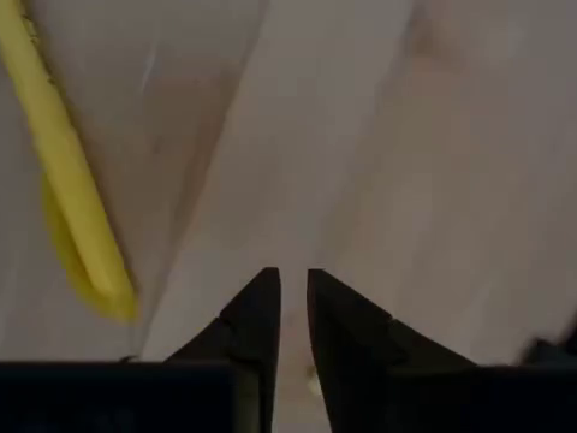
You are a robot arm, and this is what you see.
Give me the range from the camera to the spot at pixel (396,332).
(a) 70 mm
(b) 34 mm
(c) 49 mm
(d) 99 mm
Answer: a
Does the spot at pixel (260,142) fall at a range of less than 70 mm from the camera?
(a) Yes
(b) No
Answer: b
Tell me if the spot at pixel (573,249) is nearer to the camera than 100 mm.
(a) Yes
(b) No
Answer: b
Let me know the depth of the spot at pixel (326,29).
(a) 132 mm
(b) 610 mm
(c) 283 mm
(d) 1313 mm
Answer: a
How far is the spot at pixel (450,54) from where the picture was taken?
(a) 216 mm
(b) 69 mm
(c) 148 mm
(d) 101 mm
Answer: c
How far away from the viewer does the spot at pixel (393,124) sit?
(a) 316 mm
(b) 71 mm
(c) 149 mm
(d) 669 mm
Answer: c
